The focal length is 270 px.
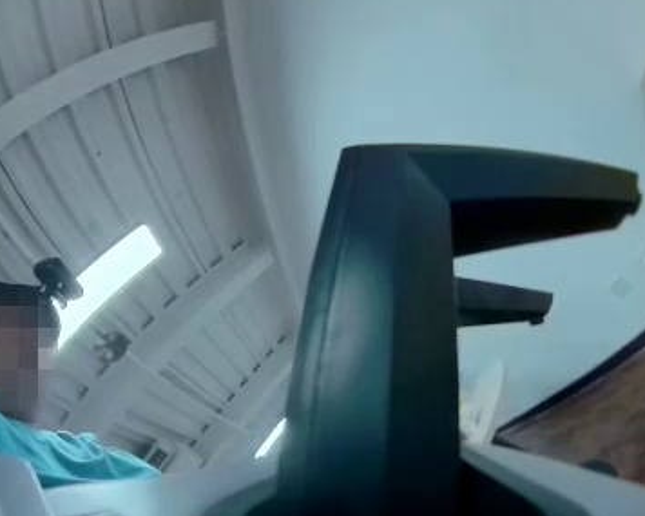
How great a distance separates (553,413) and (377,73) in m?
2.145

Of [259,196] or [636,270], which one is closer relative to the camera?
[636,270]

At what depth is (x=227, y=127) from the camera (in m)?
1.807

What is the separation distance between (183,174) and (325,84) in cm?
106.7

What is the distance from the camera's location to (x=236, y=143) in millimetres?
1862

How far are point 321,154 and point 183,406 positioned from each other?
2.486 m

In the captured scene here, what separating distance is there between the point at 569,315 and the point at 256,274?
83.29 inches

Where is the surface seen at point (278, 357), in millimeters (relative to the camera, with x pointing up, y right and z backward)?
(-1171, -569, -3213)

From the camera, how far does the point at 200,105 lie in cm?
166.6

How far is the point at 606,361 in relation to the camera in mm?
835

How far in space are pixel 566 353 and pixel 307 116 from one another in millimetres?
1860

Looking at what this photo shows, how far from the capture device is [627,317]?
69.8 cm

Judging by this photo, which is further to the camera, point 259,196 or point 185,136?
point 259,196

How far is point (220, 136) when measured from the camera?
6.036ft

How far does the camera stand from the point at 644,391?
0.527 meters

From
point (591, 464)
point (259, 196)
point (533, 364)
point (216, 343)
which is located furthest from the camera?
point (216, 343)

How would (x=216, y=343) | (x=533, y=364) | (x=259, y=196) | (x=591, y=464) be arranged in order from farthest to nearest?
(x=216, y=343), (x=259, y=196), (x=533, y=364), (x=591, y=464)

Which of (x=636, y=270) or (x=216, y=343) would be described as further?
(x=216, y=343)

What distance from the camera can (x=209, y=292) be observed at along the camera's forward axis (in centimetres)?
201.2

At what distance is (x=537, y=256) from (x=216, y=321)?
8.018 ft

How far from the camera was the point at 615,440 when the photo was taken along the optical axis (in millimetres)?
537

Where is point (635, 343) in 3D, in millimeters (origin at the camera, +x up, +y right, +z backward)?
(-316, 1390, -687)

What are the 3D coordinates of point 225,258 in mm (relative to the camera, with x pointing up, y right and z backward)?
(13, -777, -2262)
